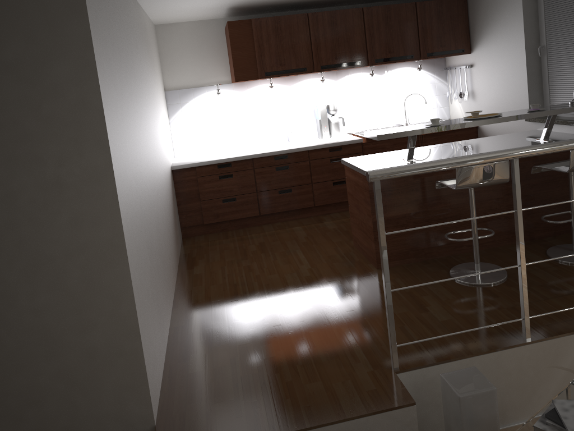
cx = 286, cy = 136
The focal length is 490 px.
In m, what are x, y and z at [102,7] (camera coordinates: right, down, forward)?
(-0.93, -0.65, 2.47)

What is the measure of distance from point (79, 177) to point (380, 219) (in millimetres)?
1428

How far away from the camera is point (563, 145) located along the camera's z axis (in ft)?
8.41

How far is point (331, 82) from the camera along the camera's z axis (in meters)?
6.00

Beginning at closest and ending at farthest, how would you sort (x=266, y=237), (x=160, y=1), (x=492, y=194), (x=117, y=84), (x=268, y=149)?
(x=117, y=84) → (x=492, y=194) → (x=160, y=1) → (x=266, y=237) → (x=268, y=149)

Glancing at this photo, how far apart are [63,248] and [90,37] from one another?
3.08 feet

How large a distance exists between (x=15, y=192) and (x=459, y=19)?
488 centimetres

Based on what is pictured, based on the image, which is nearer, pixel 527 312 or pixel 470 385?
pixel 470 385

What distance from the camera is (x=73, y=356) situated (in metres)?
2.24

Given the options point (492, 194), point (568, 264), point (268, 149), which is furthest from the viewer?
point (268, 149)

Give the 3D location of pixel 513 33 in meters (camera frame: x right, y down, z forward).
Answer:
(2.23, -1.02, 4.83)

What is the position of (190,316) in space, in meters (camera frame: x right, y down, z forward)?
(-0.67, 1.25, 3.42)

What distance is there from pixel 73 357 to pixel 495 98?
4.64 metres

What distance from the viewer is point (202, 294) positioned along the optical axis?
3.76 metres

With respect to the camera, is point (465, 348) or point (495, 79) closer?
point (465, 348)

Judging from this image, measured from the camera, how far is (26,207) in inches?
84.3

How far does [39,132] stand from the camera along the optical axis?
2.12m

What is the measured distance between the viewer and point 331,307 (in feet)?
10.8

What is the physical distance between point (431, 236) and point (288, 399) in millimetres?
1924

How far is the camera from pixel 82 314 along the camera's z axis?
2.22m

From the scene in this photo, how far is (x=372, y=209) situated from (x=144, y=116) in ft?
6.05

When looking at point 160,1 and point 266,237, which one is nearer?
point 160,1

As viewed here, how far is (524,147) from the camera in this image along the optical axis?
254 cm
